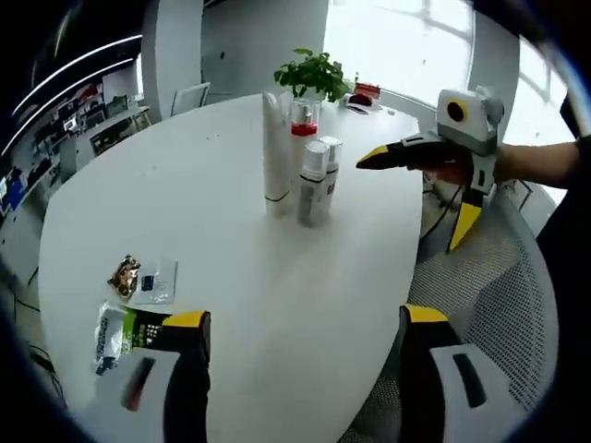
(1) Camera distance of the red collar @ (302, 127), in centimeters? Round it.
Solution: Approximately 25 centimeters.
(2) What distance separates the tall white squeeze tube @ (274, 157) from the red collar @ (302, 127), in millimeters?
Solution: The distance is about 61 millimeters.
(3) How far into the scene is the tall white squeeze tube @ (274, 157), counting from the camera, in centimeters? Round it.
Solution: I'd estimate 23 centimeters.
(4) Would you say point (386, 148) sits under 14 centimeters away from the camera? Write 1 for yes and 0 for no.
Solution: 0
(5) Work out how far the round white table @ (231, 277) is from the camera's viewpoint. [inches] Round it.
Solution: Roughly 9 inches.
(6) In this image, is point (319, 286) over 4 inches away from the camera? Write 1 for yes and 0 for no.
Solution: 1
